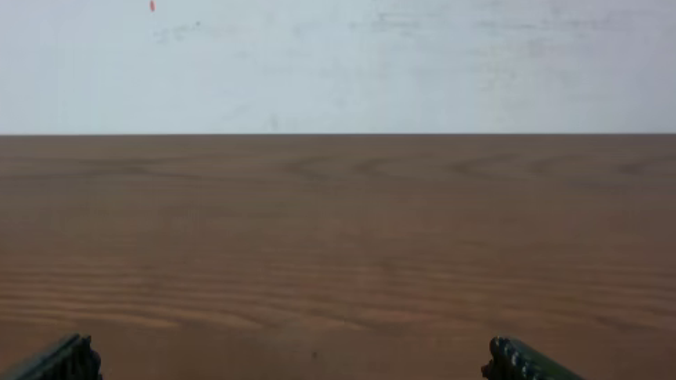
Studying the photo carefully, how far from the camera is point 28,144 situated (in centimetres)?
57.5

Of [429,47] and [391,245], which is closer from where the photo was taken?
[391,245]

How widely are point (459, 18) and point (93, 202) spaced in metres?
0.469

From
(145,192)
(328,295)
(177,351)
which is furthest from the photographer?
(145,192)

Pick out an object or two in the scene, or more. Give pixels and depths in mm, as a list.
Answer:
- pale wall (314, 38): 557 mm

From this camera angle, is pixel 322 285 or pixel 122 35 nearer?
pixel 322 285

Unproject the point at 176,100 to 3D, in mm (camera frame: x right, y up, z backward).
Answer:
(-216, 119, -586)

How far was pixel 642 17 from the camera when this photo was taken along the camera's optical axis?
571 millimetres

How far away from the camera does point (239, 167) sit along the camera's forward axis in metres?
0.530

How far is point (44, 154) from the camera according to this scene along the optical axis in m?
0.551

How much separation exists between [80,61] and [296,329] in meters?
0.466

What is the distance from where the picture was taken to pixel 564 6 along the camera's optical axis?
55.8cm

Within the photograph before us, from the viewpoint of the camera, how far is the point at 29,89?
0.567 m

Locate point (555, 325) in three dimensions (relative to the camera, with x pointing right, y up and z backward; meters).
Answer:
(0.155, -0.097, -0.330)

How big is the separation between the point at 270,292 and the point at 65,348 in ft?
0.896

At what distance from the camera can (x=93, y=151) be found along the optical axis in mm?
562

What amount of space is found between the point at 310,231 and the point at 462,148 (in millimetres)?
267

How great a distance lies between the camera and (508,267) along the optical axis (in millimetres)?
386
